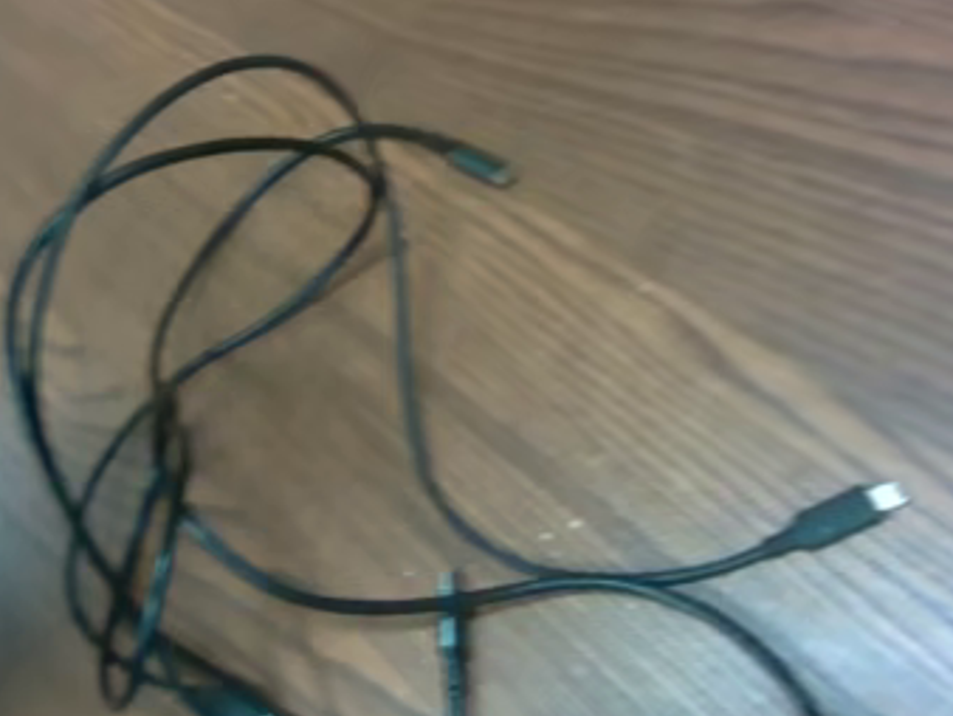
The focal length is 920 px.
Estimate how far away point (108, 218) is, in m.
0.460
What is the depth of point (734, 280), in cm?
31.3
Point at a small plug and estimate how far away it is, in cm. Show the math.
Location: (861, 505)
Edge pixels: (773, 550), (897, 488)
Apparent span = sqrt((897 - 773)^2 + (550 - 488)^2) = 139 px
True span ≈ 4.0 cm
Distance = focal length * true span / apparent span = 920 * 4.0 / 139 = 26.5 cm
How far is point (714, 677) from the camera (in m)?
0.279
